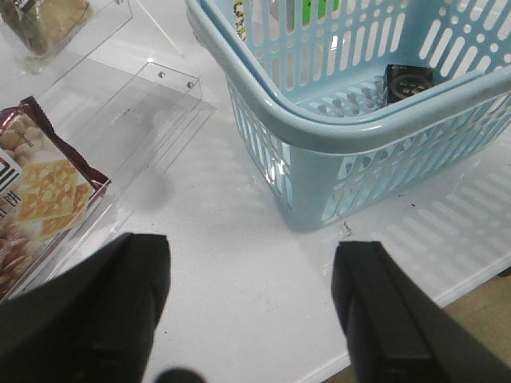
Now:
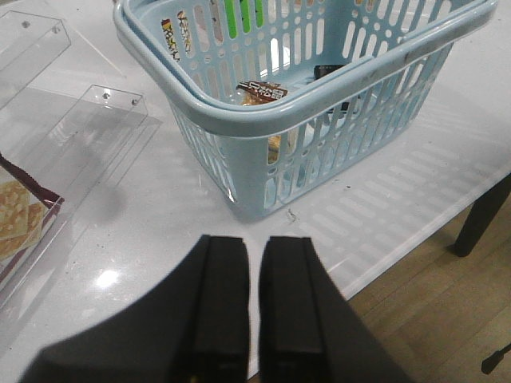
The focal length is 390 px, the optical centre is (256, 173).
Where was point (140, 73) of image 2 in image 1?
[197, 54]
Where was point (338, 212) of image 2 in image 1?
[399, 233]
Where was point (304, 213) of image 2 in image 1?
[361, 229]
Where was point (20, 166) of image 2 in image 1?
[71, 143]
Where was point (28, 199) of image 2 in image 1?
[76, 179]
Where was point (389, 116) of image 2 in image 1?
[473, 136]
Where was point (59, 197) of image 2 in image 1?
[107, 179]
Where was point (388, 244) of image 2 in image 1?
[453, 277]
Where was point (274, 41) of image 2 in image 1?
[347, 33]
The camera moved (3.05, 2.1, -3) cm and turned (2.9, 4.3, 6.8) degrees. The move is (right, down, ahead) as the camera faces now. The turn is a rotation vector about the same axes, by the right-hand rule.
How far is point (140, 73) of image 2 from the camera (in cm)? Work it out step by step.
In image 1: (197, 54)
Lens distortion: small
With the camera's turn undone = (197, 54) rotated by (-2.9, -4.3, -6.8) degrees = (155, 83)
Shift in x = 155 − 140 = 15 px
Pixels from centre = 155 − 256 = -101 px
Depth = (focal length × move right − pixels from centre × move ahead) ÷ shift = (390 × 3.05 − (-101) × (-3)) ÷ 15 = (1189.5 − 303) ÷ 15 = 886.5 ÷ 15 = 59.1 cm
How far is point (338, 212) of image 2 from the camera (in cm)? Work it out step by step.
In image 1: (399, 233)
Lens distortion: small
With the camera's turn undone = (399, 233) rotated by (-2.9, -4.3, -6.8) degrees = (375, 236)
Shift in x = 375 − 338 = 37 px
Pixels from centre = 375 − 256 = 119 px
Depth = (focal length × move right − pixels from centre × move ahead) ÷ shift = (390 × 3.05 − 119 × (-3)) ÷ 37 = (1189.5 − (-357)) ÷ 37 = 1546.5 ÷ 37 = 41.8 cm
